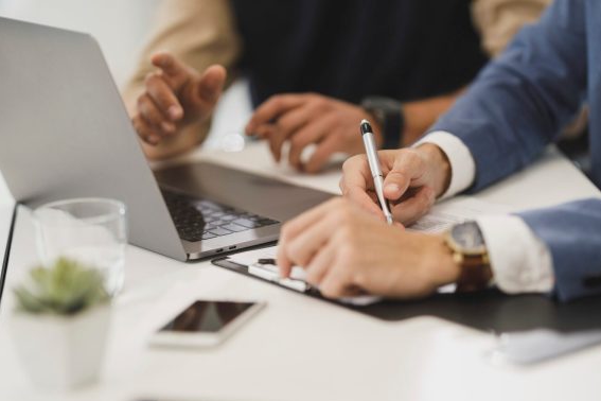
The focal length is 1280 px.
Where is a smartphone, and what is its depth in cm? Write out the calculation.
Pixel: (205, 324)
Endpoints: (151, 341), (263, 304)
Apparent span = √((263 - 151)² + (341 - 304)²) = 118 px
Actual span ≈ 10.5 cm
Depth = focal length × actual span / apparent span = 1280 × 10.5 / 118 = 113.9 cm
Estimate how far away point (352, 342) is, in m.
1.12
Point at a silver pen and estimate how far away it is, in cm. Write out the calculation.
Pixel: (375, 168)
Endpoints: (364, 120), (389, 223)
Apparent span = √((389 - 364)² + (223 - 120)²) = 106 px
Actual span ≈ 11.4 cm
Depth = focal length × actual span / apparent span = 1280 × 11.4 / 106 = 137.7 cm
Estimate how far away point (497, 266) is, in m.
1.18
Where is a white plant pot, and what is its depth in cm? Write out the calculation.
Pixel: (62, 347)
Endpoints: (17, 350), (105, 343)
Apparent span = √((105 - 17)² + (350 - 343)²) = 88 px
Actual span ≈ 7.1 cm
Depth = focal length × actual span / apparent span = 1280 × 7.1 / 88 = 103.3 cm
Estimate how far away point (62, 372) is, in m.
1.03
